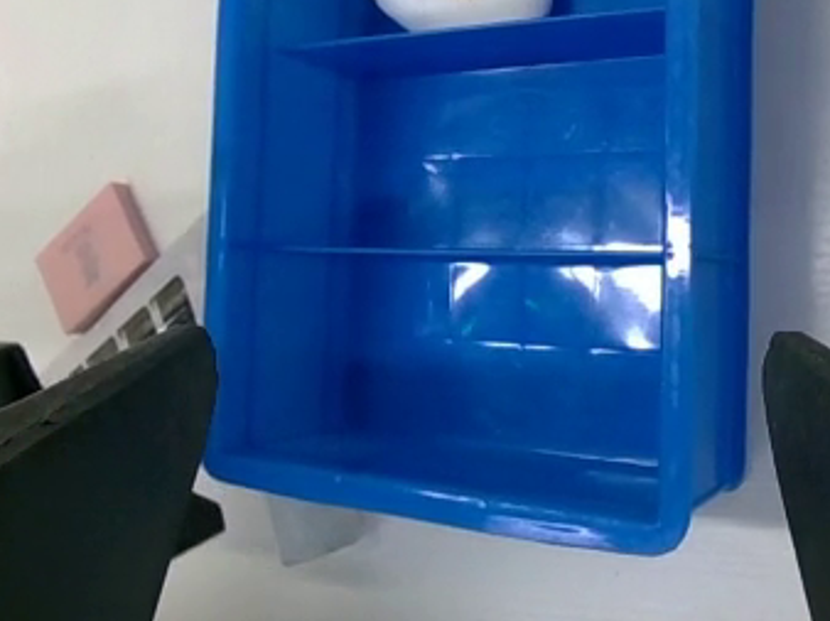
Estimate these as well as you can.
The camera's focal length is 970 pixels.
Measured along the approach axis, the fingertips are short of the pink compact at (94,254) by 24cm.
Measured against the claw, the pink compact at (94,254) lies left.
